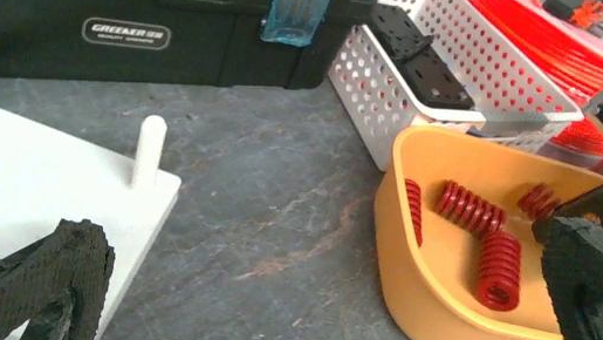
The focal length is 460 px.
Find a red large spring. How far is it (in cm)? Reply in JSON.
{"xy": [498, 286], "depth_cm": 32.6}
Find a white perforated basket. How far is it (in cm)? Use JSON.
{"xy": [381, 116], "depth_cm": 40.1}
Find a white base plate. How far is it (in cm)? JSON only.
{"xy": [21, 176], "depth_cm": 26.6}
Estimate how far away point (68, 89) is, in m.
0.352
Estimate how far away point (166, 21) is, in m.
0.342
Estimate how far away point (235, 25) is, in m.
0.365
